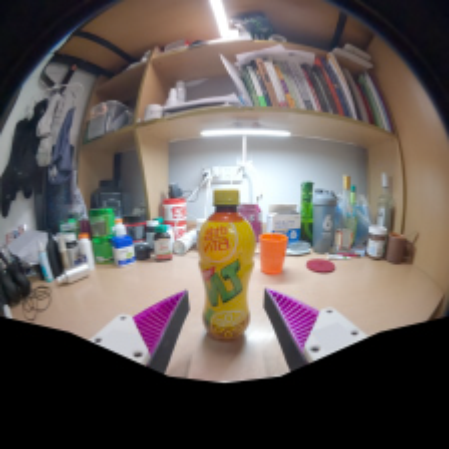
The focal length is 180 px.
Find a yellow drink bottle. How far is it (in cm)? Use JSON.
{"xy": [227, 267], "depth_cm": 18.3}
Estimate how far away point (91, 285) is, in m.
0.318
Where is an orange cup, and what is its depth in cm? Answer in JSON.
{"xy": [273, 253], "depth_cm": 41.7}
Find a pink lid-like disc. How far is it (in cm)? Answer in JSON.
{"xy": [319, 265], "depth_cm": 44.5}
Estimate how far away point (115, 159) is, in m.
0.854
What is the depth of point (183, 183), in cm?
89.5
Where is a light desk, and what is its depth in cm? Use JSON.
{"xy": [121, 305], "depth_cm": 27.3}
